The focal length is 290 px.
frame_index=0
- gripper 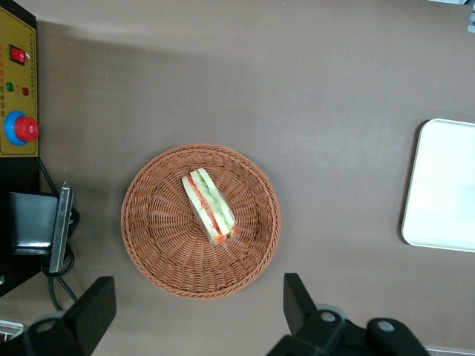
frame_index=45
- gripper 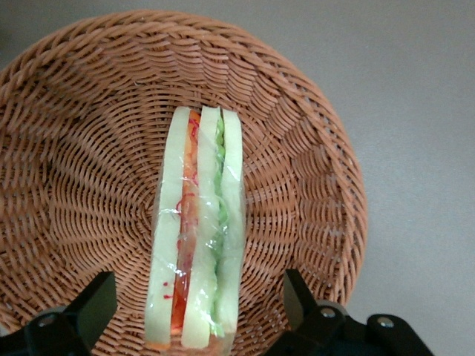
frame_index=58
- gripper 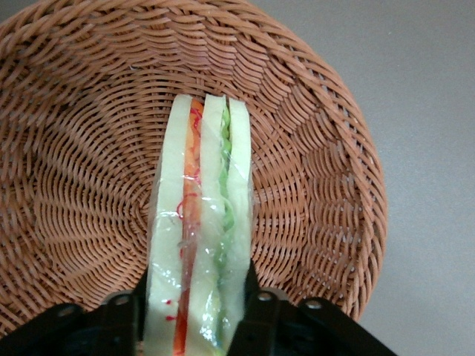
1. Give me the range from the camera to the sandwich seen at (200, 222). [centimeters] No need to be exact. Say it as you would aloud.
thirteen centimetres
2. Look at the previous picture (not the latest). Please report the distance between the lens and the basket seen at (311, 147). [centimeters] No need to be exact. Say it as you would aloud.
twenty centimetres
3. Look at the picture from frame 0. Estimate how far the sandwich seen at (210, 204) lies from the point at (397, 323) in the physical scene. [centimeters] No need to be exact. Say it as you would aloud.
forty centimetres
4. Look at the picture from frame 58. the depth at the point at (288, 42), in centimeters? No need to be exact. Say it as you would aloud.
sixteen centimetres
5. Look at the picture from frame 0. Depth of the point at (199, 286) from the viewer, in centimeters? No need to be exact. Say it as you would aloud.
fifty-six centimetres
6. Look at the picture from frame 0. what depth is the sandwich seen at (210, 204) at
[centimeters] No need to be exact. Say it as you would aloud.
forty-eight centimetres
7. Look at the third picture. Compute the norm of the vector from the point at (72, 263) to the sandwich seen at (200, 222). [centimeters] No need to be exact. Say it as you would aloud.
sixteen centimetres
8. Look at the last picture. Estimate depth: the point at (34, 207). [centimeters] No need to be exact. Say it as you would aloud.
twenty-three centimetres
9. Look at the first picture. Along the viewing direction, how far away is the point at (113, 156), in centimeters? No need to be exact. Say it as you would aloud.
fifty-six centimetres
